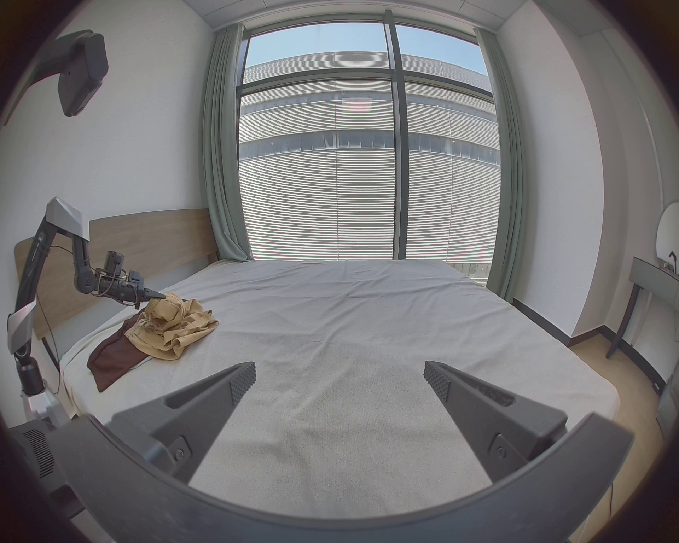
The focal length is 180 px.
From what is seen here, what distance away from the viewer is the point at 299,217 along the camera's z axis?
4.829 feet

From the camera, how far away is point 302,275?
1090mm

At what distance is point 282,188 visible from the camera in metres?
1.398

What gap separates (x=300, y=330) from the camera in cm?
57.7

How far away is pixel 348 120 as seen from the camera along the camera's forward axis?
1.240 meters

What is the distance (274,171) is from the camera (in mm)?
1352

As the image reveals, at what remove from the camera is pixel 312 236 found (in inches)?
59.79

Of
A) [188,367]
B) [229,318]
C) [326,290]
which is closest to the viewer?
[188,367]

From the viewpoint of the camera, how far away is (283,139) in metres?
1.276

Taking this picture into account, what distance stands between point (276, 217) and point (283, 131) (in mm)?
734

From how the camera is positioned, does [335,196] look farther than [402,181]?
Yes

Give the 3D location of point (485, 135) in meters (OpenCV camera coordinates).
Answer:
(1.267, -1.180, 1.085)

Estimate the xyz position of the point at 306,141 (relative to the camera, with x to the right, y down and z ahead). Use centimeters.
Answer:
(-26.9, -106.2, 128.8)

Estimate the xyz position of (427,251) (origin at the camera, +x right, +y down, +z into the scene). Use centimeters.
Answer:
(73.5, -16.9, 142.9)

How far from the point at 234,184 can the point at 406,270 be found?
1455 millimetres

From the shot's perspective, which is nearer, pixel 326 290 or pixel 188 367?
pixel 188 367

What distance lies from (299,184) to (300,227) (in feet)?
1.160

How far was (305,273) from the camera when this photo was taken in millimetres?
1147

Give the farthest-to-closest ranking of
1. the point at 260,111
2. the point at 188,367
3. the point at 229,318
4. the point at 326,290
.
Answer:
the point at 260,111 > the point at 326,290 > the point at 229,318 > the point at 188,367

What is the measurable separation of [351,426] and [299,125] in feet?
5.943

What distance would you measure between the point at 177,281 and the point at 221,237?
49.8 centimetres

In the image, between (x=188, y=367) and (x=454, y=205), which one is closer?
(x=188, y=367)

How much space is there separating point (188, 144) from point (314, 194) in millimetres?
1189
